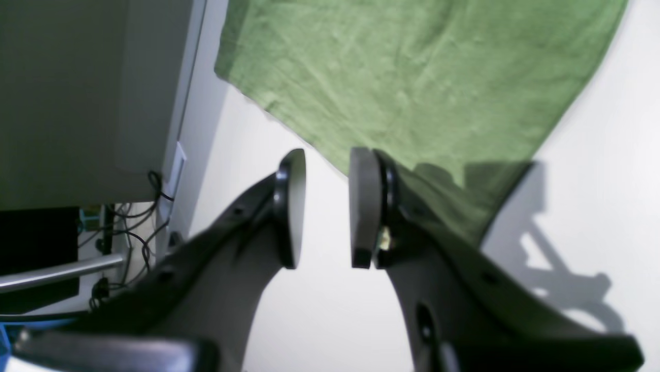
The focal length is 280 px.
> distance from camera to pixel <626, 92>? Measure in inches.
5.6 in
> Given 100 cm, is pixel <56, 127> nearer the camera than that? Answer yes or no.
Yes
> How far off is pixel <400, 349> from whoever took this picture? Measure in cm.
24.8 cm
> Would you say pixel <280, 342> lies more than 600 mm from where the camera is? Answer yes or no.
No
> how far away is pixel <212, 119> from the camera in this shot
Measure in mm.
520 mm
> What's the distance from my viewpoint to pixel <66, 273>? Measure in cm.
96.2 cm
